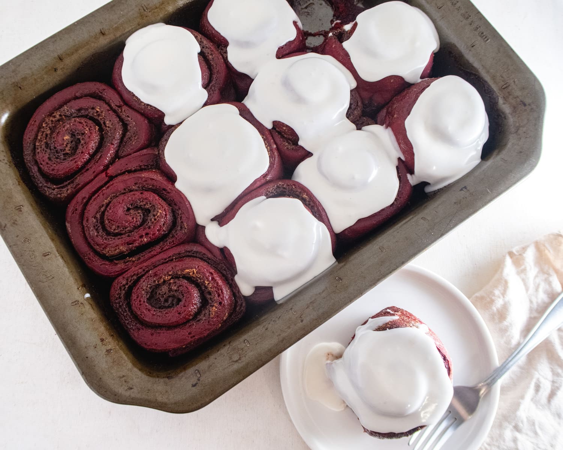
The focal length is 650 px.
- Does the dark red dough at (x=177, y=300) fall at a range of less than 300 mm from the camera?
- nope
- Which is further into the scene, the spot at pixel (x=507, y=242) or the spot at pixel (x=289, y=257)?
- the spot at pixel (x=507, y=242)
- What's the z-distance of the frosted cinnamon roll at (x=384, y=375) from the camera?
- 457 mm
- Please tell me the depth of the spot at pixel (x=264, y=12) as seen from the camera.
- 504 mm
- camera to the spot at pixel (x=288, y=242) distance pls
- 453 mm
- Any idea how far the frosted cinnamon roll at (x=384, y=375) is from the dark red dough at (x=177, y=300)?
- 154 mm
